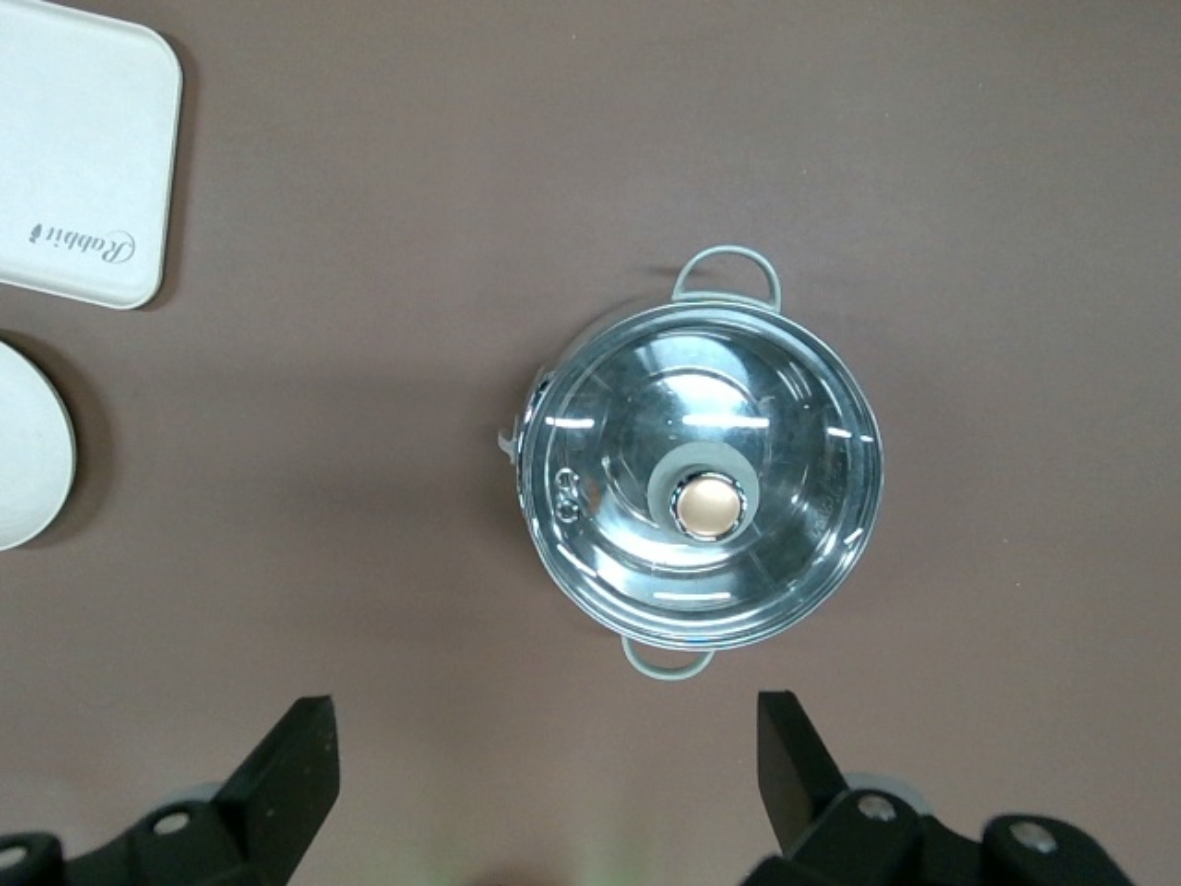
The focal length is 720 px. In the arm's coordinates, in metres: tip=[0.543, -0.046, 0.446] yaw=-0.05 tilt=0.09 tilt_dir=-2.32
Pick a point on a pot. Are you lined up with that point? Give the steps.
Pot: at (696, 478)
Spot straight below the gripper: (603, 432)
Offset right in the picture: about 0.060 m
Offset up in the picture: about -0.009 m
Picture right, in the arm's axes = (cos(yaw), sin(yaw)) = (cos(-0.05), sin(-0.05)) = (0.999, -0.050)
Picture up, in the arm's axes = (-sin(yaw), cos(yaw)) = (0.050, 0.999)
Move = offset right * picture right + offset up * picture up = 0.060 * (0.999, -0.050) + (-0.009) * (0.050, 0.999) = (0.059, -0.012) m
Goal = tip + move = (0.543, -0.046) + (0.059, -0.012) = (0.602, -0.058) m
Length of the move = sqrt(0.059^2 + (-0.012)^2) = 0.060 m
Lined up (within 0.02 m)? 0.060 >= 0.02, so no
